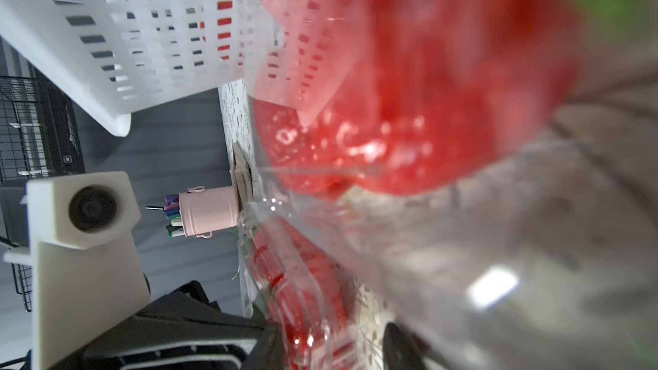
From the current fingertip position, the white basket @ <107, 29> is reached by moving 3.9 inches left, 3.8 inches up and 2.4 inches forward.
